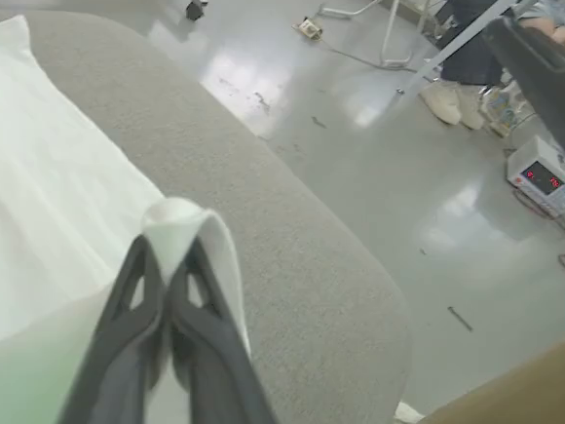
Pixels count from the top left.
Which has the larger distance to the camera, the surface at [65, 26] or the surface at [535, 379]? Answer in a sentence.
Of the pair the surface at [65, 26] and the surface at [535, 379], the one farther out is the surface at [535, 379].

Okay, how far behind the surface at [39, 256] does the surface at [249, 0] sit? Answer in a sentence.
Relative to the camera, the surface at [249, 0] is deeper than the surface at [39, 256] by 1823 millimeters.

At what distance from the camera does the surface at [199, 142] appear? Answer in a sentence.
From the viewpoint of this photo, the surface at [199, 142] is 425 millimeters away.

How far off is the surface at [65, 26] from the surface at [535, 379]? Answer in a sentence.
A straight line from the surface at [535, 379] to the surface at [65, 26] would be 836 millimeters long.

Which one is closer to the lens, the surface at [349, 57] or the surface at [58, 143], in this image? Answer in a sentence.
From the camera's viewpoint, the closer of the surface at [349, 57] and the surface at [58, 143] is the surface at [58, 143].

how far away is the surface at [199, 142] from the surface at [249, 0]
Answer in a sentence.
The segment joining the surface at [249, 0] and the surface at [199, 142] has a length of 1831 millimeters.

